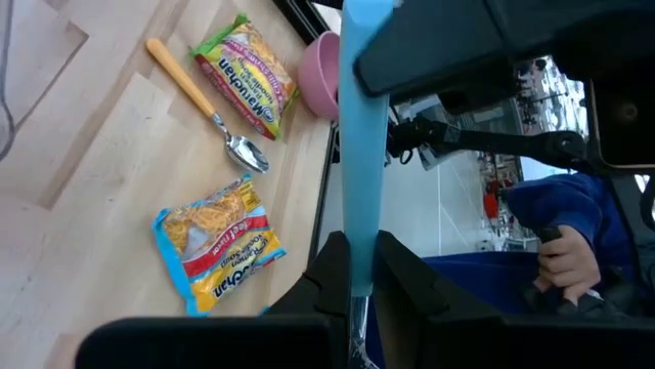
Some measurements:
Input: Let me know whether the surface at 112,217 is farther from the camera than 12 centimetres.
Output: yep
Input: What is the range offset of the surface at 319,204 behind the surface at 231,324 (cm)? A rough figure will do. Leave out the unit.
Output: 53
Input: Is the surface at 174,166 or the surface at 405,286 the nearer one?
Output: surface at 405,286
Input: I want to know how far the surface at 96,269 is from the camera. Measure in cm. A rough figure will do. Leave out the unit.
Output: 27
Input: Give the 3D distance separating the surface at 231,324 and the surface at 96,269. Measure in cm. A rough figure will do. Leave out the unit.
Output: 30
Input: does the surface at 373,195 sit further than 5 centimetres away from the lens
Output: yep
Input: What is the Euclidean distance between the surface at 405,286 and the surface at 319,204 (cm)? A rough figure will do. Leave out the unit.
Output: 49
